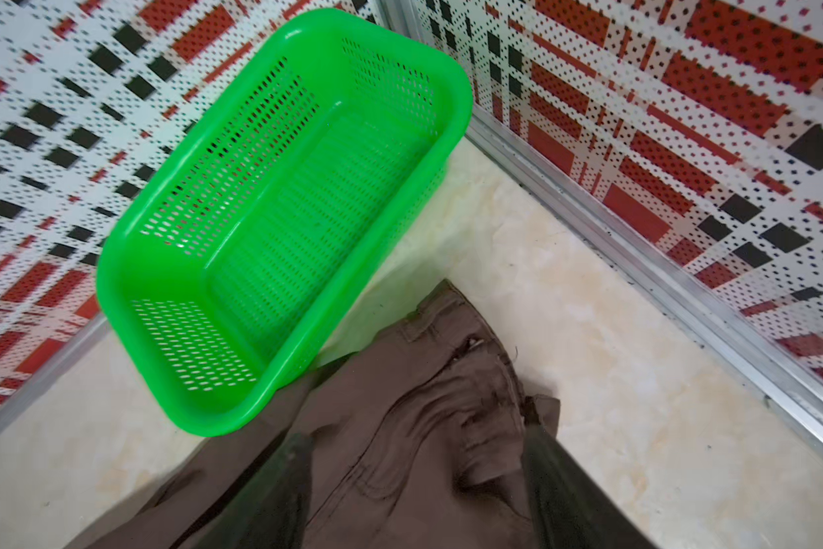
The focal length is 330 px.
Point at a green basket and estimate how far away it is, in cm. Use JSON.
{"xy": [258, 232], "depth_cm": 42.8}
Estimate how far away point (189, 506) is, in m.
0.318
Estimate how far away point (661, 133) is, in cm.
25.1
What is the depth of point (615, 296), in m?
0.302
